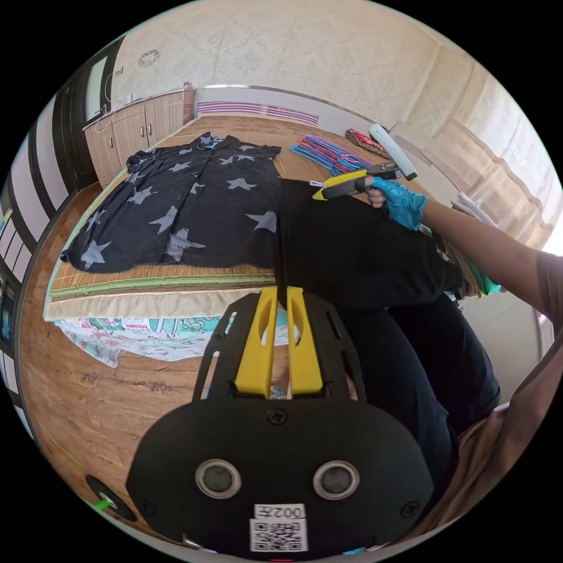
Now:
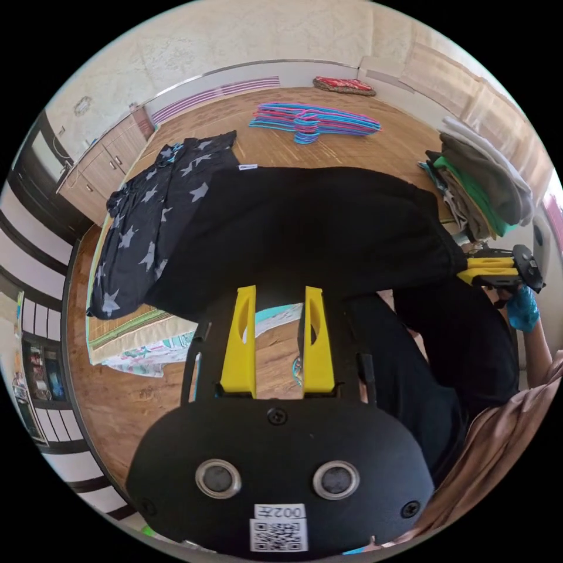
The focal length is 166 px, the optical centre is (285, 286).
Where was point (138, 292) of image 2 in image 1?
[137, 251]
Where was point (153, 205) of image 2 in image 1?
[183, 177]
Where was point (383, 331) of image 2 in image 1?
[407, 351]
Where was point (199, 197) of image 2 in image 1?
[237, 187]
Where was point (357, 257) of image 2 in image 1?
[386, 285]
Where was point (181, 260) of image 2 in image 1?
[206, 236]
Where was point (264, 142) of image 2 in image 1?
[303, 168]
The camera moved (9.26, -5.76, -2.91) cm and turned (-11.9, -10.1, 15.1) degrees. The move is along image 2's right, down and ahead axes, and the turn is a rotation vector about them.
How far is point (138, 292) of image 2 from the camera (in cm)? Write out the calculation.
In image 1: (137, 251)
Lens distortion: too large to triangulate
Depth by eye ~ 28.0 cm
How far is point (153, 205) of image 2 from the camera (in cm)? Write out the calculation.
In image 1: (183, 177)
Lens distortion: too large to triangulate
Depth by eye ~ 37.5 cm
